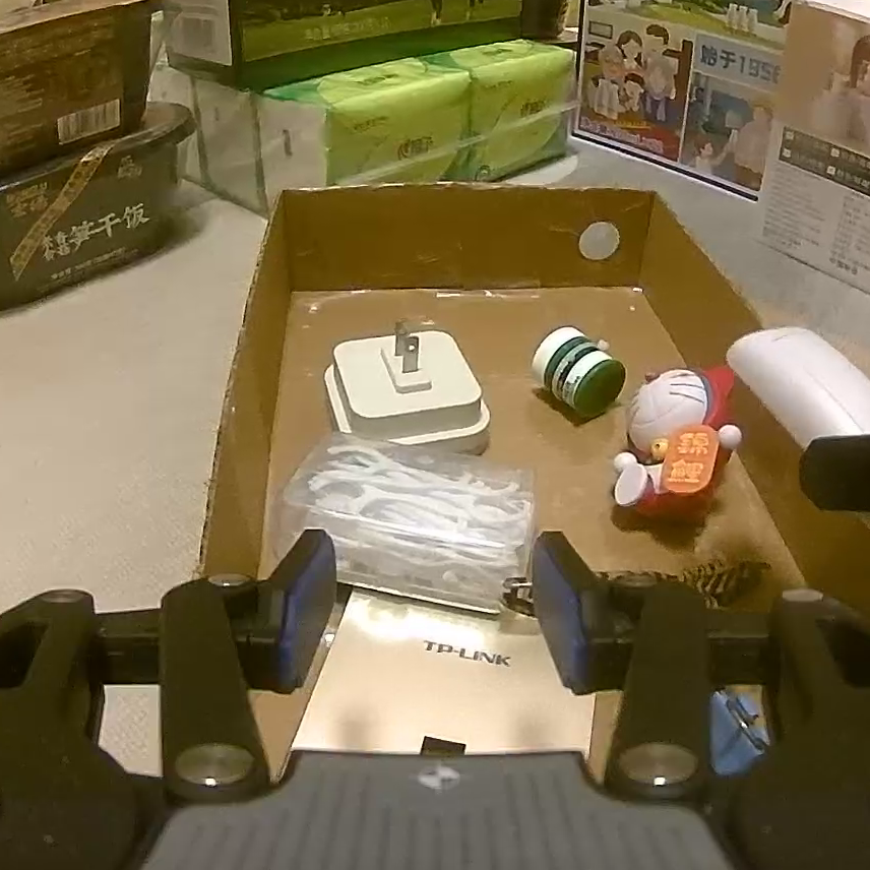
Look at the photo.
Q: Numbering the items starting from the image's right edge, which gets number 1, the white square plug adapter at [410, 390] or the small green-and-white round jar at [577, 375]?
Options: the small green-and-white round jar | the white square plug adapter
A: the small green-and-white round jar
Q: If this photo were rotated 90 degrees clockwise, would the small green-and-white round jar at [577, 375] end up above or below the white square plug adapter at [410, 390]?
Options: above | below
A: below
